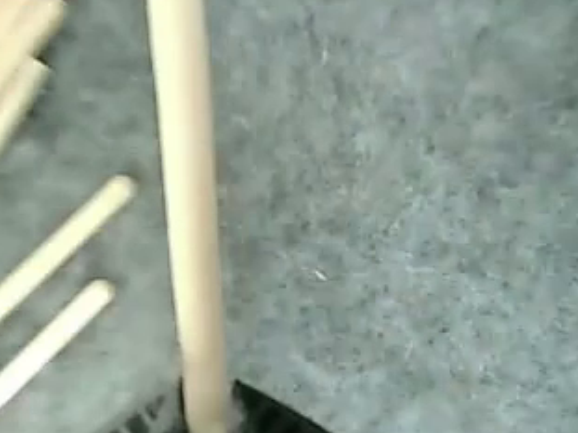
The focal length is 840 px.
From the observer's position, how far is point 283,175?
19.8cm

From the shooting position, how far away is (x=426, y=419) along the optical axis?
20.8 cm

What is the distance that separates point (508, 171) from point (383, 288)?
0.039 m

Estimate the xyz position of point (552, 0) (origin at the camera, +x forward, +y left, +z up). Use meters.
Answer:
(0.190, -0.057, 0.046)

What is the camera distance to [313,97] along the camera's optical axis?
0.195m

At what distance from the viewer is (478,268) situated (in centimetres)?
20.2

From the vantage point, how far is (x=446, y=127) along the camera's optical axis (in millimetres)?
195

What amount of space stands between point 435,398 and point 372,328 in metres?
0.024

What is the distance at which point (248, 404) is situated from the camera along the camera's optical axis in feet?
0.415

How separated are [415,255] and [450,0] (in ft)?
0.187

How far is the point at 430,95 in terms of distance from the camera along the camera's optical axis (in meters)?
0.194

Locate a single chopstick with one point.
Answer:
[171,136]

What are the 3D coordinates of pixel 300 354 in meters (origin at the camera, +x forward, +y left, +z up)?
(0.206, -0.003, -0.034)

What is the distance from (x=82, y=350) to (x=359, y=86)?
0.290 ft

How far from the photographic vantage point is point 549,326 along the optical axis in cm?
20.4
